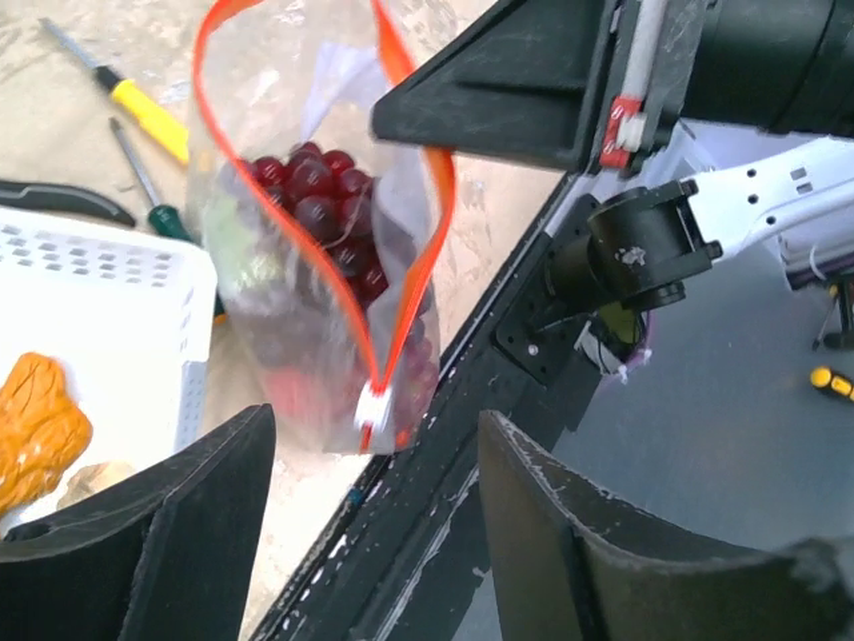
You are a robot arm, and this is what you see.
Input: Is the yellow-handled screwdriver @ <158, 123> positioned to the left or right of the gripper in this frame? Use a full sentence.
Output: Compared with the jaws, the yellow-handled screwdriver @ <158, 123> is off to the left.
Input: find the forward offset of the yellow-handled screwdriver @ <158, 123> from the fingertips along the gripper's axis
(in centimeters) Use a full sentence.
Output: The forward offset of the yellow-handled screwdriver @ <158, 123> from the gripper's fingertips along the gripper's axis is 28.8cm.
